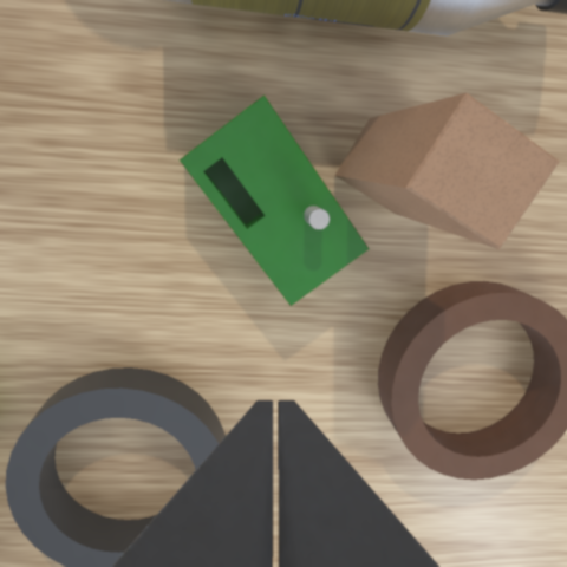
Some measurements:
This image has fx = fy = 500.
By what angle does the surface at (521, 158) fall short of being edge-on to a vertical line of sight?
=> 90 degrees
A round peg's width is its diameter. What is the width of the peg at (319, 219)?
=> 0.8 centimetres
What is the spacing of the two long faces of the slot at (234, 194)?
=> 1.0 centimetres
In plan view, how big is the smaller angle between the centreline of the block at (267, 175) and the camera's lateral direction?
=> 54 degrees
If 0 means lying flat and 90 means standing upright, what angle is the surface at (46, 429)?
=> 0 degrees
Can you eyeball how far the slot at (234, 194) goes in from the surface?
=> 1.7 centimetres
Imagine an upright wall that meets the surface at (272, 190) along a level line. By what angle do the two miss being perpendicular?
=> 0 degrees
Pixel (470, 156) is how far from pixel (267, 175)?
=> 9.1 centimetres
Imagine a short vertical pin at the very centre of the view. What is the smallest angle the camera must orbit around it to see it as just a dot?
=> 16 degrees
